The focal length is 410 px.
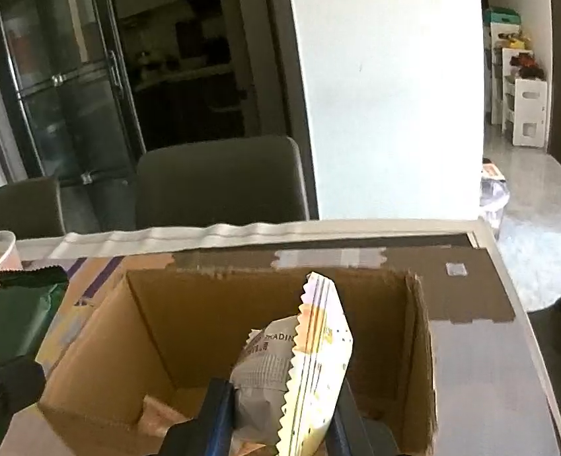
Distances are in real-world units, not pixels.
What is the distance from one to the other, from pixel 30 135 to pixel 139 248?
5.032ft

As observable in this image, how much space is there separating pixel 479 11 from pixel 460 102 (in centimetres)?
32.2

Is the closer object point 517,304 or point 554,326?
point 517,304

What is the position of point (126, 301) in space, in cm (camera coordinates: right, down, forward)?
(-12.8, 5.9, 31.8)

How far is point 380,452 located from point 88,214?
6.914ft

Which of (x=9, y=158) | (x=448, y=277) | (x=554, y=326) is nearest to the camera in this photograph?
(x=448, y=277)

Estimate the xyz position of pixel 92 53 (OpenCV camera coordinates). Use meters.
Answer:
(-0.782, -0.764, 1.490)

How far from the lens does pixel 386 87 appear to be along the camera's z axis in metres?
1.238

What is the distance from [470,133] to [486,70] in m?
2.880

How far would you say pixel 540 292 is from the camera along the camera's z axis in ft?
4.836

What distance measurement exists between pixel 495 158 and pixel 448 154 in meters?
1.923

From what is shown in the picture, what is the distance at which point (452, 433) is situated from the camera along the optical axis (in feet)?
0.978

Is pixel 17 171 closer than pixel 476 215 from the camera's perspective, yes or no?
No

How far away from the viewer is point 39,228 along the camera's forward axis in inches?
33.57

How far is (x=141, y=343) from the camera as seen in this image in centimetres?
33.3

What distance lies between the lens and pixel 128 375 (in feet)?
1.008

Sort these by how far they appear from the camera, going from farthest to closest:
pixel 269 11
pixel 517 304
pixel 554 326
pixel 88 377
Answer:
1. pixel 269 11
2. pixel 554 326
3. pixel 517 304
4. pixel 88 377

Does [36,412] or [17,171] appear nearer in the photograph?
[36,412]

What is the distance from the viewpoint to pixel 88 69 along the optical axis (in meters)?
1.536

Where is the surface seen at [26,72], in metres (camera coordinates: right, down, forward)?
(-1.201, -0.789, 1.585)

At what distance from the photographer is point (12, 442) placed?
33.3 centimetres

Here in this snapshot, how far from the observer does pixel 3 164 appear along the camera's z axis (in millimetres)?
1725

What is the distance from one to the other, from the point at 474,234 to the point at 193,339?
0.453 m
